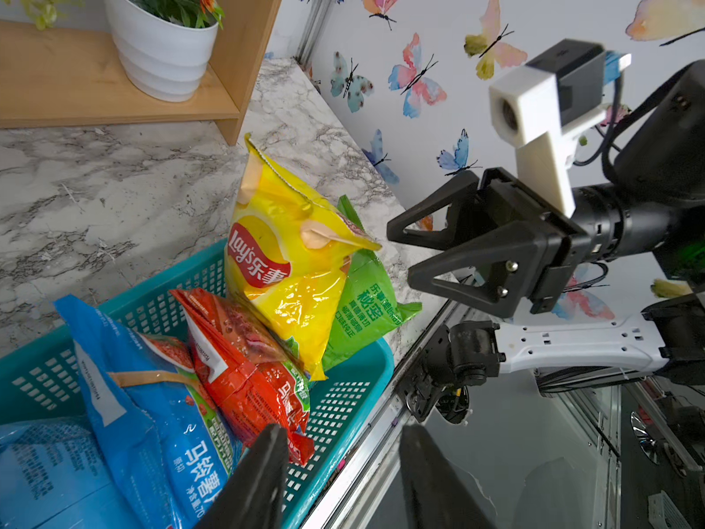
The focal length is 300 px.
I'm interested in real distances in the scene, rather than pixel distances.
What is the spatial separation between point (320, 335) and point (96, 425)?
0.168 metres

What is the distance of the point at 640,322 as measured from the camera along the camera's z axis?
39.3 cm

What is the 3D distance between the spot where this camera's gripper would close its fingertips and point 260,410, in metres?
0.146

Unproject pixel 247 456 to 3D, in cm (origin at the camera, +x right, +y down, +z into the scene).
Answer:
(-2.8, 4.7, 7.6)

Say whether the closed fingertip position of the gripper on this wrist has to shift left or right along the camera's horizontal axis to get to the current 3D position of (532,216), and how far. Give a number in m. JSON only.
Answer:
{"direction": "right", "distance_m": 0.107}

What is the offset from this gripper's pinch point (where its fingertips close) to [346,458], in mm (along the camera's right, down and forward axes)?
(-7, 213, 335)

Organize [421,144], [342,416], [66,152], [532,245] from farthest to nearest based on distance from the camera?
[421,144]
[66,152]
[342,416]
[532,245]

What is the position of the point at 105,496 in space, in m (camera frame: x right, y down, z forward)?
(-0.145, 0.128, 0.167)

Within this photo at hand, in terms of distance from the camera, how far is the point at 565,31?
0.535 meters

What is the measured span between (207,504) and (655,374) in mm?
531

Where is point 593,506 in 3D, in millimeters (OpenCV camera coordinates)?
(533, 502, 664)

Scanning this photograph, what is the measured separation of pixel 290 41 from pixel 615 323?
2.823 ft

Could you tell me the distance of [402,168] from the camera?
80.9 cm

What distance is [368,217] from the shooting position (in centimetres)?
68.2

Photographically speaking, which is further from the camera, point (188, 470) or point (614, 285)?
point (614, 285)

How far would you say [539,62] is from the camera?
0.152 meters

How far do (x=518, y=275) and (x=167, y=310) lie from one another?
1.137ft

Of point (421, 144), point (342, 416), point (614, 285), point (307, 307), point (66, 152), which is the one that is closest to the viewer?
point (307, 307)

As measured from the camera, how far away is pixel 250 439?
0.220 meters

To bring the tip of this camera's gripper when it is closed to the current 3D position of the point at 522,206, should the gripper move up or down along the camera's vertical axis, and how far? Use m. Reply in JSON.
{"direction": "up", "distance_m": 0.085}

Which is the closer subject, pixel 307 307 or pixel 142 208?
pixel 307 307

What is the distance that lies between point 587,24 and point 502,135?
0.555m

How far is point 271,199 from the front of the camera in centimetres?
23.5

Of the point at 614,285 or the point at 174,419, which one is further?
the point at 614,285

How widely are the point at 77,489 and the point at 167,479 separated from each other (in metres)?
0.049

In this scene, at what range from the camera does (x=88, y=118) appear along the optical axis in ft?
1.176

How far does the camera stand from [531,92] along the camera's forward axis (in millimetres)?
142
